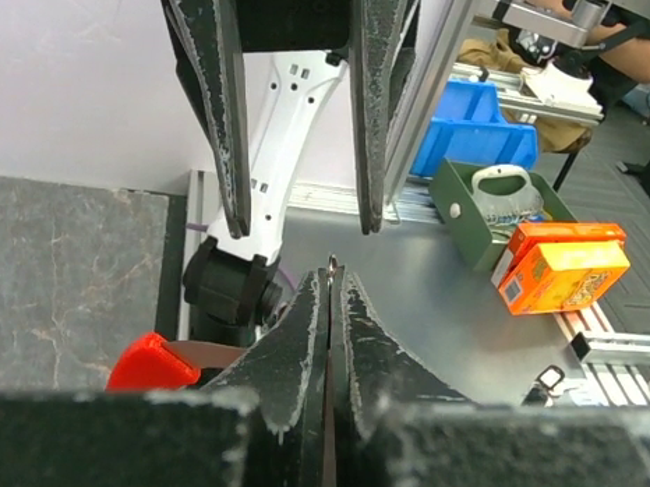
Should the orange box @ (565, 272) go left or right if it is to be horizontally centred in this photo? Answer: left
Assuming the camera doesn't move, which way should the green box @ (479, 237) be pushed sideways so it sits in the horizontal centre of the image? Answer: left
